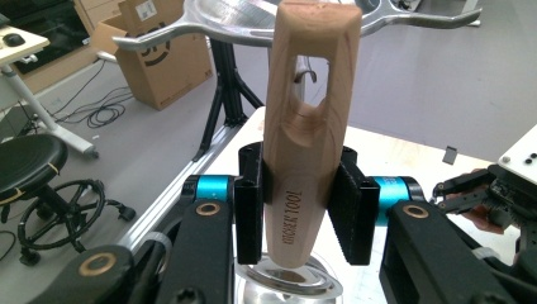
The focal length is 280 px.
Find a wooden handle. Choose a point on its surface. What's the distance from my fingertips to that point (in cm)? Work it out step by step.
Where the fingertips would meet: at (292, 170), depth ~ 11.4 cm
Wooden handle: at (293, 205), depth ~ 9.7 cm
Forward = object depth - fingertip depth = 9.7 - 11.4 = -1.7 cm
Right of the fingertips ~ -0.1 cm
Down from the fingertips ~ 1.1 cm
Distance = sqrt(forward**2 + right**2 + down**2) = sqrt((-1.7)**2 + (-0.1)**2 + 1.1**2) = 2.0 cm
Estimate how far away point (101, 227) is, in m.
1.206
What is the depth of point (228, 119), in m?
1.600
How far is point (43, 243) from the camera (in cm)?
114.6
